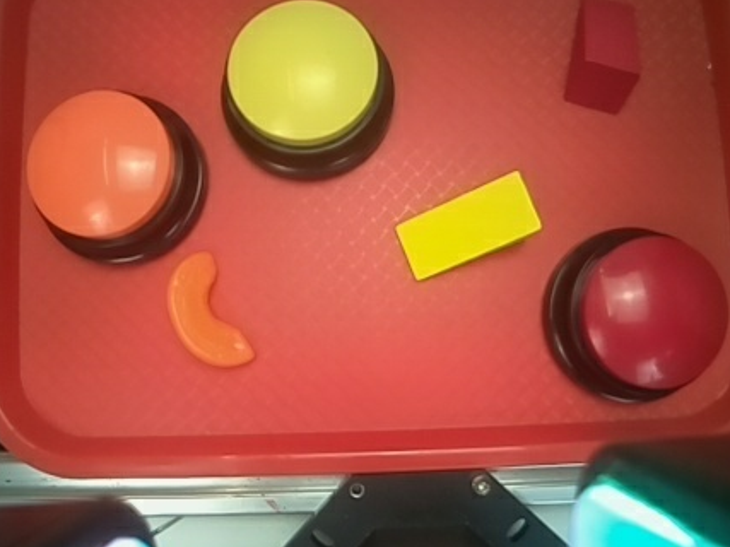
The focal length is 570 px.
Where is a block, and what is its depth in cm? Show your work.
Pixel: (493, 217)
Edges: (406, 253), (530, 200)
Size in the image = sqrt((530 - 406)^2 + (253 - 200)^2) = 135 px
Physical size ≈ 6.5 cm
Distance = focal length * physical size / size in the image = 570 * 6.5 / 135 = 27.4 cm
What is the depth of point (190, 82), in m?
0.294
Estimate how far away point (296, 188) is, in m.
0.291
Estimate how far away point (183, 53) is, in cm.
29.5
